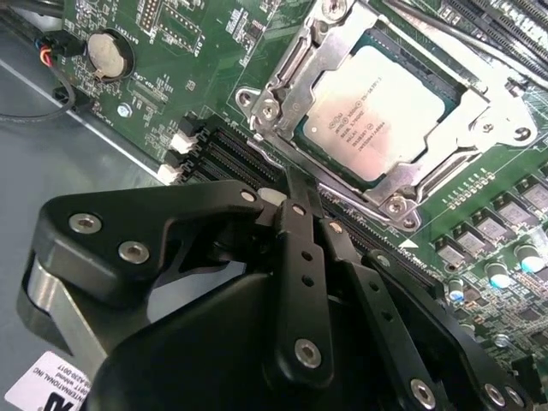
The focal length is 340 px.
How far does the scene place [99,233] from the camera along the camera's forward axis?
2.77 inches

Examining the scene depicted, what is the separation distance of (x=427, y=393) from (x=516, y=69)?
0.359ft

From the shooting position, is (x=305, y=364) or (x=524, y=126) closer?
(x=305, y=364)

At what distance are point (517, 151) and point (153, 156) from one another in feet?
0.563

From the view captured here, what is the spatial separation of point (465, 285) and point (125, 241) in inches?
6.38

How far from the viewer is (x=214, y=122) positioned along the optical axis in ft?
0.518

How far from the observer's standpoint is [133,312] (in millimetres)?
68

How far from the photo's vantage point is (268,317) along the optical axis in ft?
0.243

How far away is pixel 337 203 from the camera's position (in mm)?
166

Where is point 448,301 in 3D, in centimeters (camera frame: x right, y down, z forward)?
(8.9, 5.0, 17.1)

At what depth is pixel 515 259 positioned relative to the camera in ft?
0.496

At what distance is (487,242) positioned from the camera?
0.492 feet

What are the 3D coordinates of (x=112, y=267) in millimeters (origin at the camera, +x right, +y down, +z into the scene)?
(-31, 12, 65)

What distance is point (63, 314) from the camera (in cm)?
6.7

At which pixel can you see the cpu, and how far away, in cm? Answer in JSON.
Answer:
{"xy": [374, 110], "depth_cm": 13.0}

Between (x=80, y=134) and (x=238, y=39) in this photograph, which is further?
(x=80, y=134)

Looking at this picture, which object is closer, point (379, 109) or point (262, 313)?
point (262, 313)

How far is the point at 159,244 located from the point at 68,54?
5.43 inches
